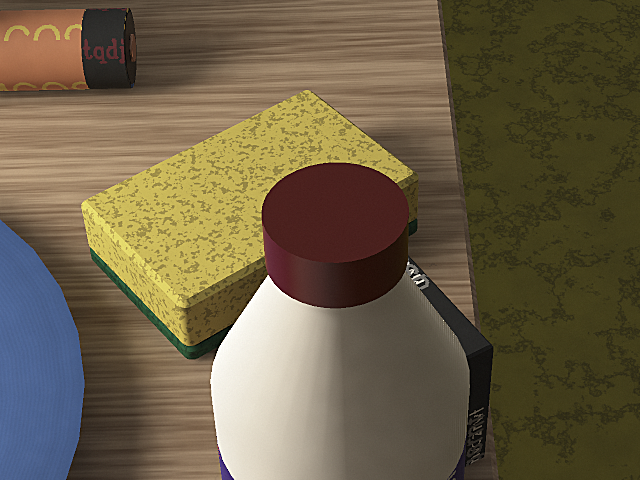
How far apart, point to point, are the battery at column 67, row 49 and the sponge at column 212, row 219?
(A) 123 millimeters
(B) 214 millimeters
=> A
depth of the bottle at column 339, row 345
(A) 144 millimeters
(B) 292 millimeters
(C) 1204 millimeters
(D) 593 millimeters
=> B
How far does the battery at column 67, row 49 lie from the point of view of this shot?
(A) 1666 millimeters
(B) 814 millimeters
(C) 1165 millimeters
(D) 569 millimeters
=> D
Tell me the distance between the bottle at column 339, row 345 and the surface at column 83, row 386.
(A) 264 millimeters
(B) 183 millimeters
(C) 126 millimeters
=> B
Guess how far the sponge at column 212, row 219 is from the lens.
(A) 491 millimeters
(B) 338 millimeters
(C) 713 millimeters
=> A
